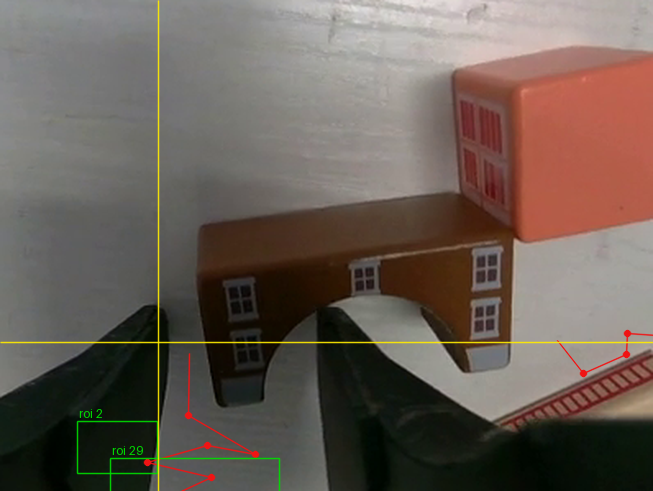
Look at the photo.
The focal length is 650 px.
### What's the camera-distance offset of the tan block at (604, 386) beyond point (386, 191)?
2.2 cm

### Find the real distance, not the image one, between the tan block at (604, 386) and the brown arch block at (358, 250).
8.8 cm

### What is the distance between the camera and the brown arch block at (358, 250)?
12.0 cm

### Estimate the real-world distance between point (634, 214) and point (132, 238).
10.1 cm

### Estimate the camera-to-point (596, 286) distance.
16.5 cm

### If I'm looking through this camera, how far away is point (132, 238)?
14.0 cm

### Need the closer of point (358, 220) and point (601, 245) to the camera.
point (358, 220)

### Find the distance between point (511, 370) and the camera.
16.9 cm

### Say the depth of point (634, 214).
12.5 cm

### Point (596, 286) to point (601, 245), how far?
1.1 cm

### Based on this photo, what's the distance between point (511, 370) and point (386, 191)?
6.0 cm

